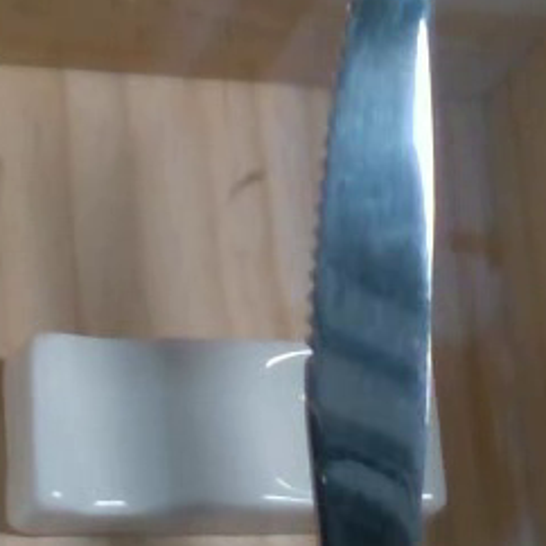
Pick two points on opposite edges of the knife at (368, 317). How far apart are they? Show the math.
Actual size ~ 1.4 cm
Edges: (311, 317), (428, 319)
Size in pixels = sqrt((428 - 311)**2 + (319 - 317)**2) = 117 px
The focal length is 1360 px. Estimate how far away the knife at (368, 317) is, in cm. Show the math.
Distance = focal length * actual size / size in pixels = 1360 * 1.4 / 117 = 16.3 cm
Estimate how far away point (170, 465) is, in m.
0.236
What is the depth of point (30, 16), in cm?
25.2
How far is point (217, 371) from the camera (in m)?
0.241
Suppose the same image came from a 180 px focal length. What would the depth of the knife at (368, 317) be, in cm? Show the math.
Distance = focal length * actual size / size in pixels = 180 * 1.4 / 117 = 2.2 cm
